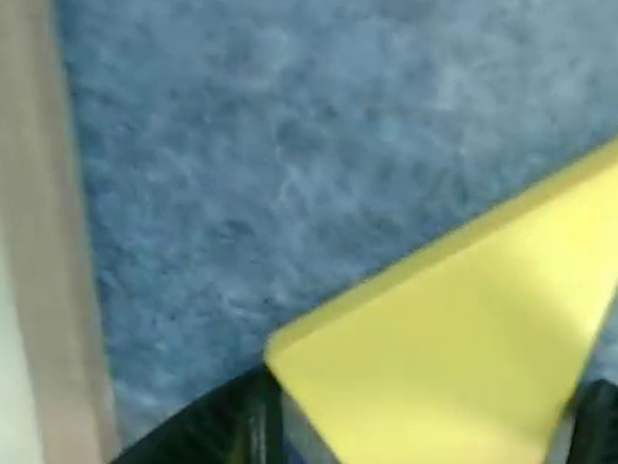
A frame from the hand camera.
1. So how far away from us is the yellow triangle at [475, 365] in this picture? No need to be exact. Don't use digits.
Eleven centimetres
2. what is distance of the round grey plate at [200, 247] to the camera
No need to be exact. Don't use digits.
Not in view
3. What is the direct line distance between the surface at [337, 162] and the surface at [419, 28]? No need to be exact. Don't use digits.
Two centimetres
